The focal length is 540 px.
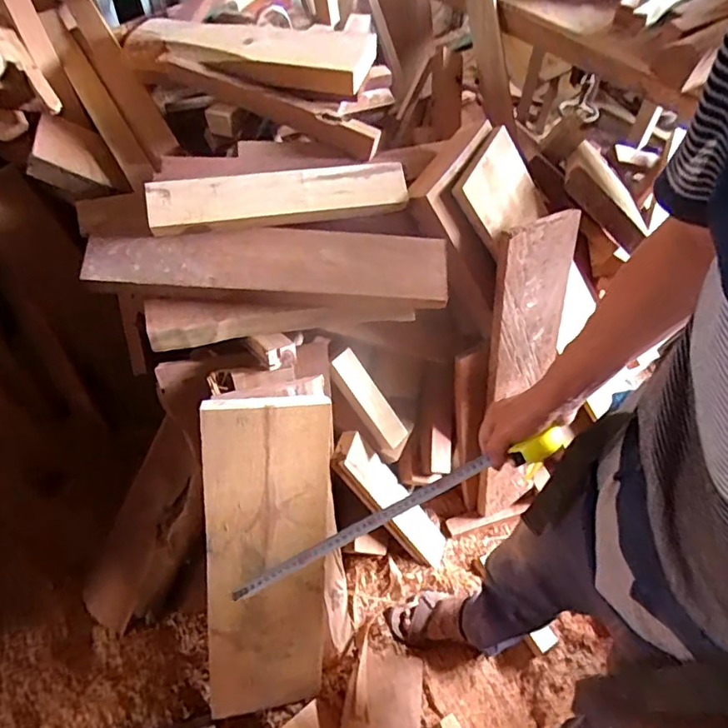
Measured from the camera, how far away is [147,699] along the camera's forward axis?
1.014m

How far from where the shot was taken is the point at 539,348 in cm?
111.9

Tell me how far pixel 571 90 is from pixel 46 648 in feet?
8.233

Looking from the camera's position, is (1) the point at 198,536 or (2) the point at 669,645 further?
(1) the point at 198,536

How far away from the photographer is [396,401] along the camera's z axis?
116.8 cm

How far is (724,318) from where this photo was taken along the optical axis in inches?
11.26

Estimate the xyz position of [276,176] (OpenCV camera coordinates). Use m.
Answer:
(-0.150, -0.324, 0.937)

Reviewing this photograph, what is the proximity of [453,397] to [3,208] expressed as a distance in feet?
3.210

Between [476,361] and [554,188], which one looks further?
[554,188]

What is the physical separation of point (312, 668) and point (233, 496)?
1.284 ft

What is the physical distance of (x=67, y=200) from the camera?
104.7 cm

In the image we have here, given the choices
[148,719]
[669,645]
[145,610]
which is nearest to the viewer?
[669,645]

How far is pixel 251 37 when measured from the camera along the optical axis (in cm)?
108.5

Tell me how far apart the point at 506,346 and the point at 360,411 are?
0.316 m

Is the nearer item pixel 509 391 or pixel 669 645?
pixel 669 645

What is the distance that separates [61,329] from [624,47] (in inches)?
52.24

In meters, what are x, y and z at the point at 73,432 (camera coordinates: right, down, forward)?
(-0.678, 0.161, 1.267)

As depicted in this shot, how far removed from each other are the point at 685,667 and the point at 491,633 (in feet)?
2.083

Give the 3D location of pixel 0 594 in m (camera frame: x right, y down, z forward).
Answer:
(-0.798, 0.505, 1.190)

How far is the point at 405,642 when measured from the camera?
1.143m

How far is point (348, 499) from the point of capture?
3.514 feet

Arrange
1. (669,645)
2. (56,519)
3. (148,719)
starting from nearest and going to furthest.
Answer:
(669,645), (148,719), (56,519)

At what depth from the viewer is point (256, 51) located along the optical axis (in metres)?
1.041
